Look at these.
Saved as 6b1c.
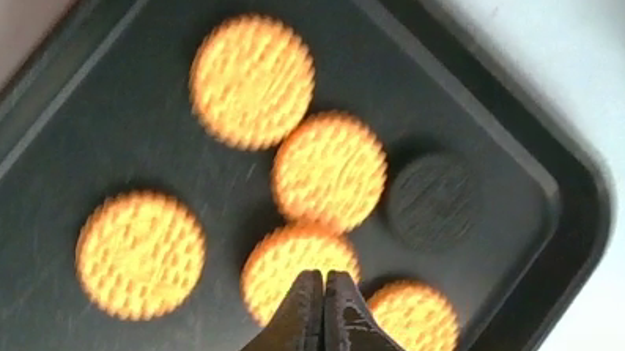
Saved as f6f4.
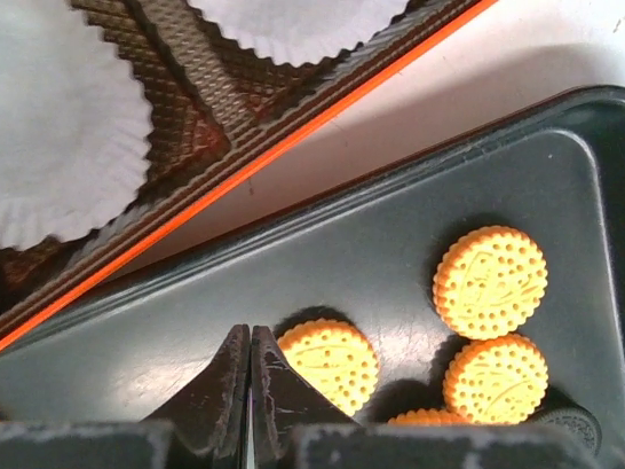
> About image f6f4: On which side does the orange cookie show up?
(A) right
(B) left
(A)
